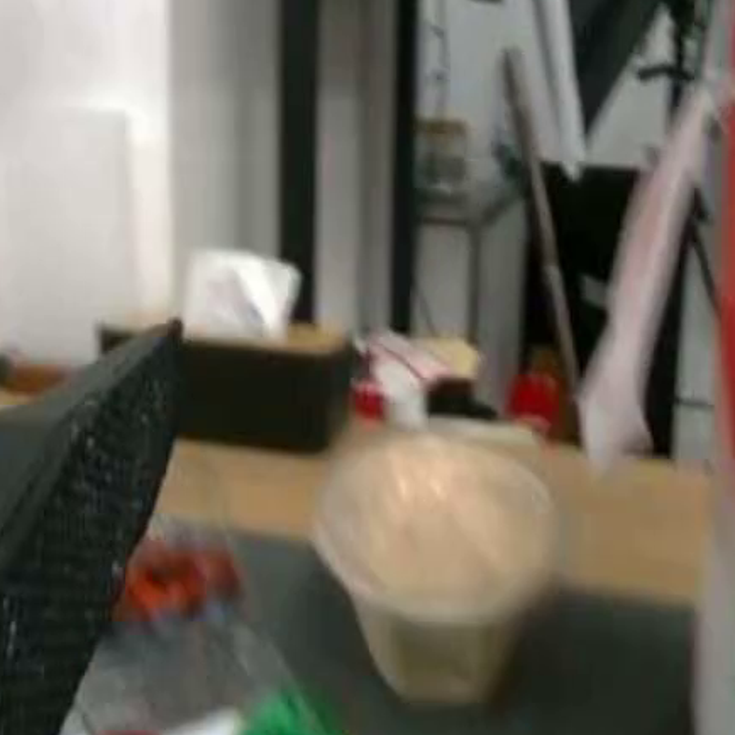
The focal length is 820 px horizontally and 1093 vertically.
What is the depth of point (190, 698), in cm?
46.1
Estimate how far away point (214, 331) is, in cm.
80.7
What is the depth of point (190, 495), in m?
0.698
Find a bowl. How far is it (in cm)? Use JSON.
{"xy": [436, 527], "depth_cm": 57.9}
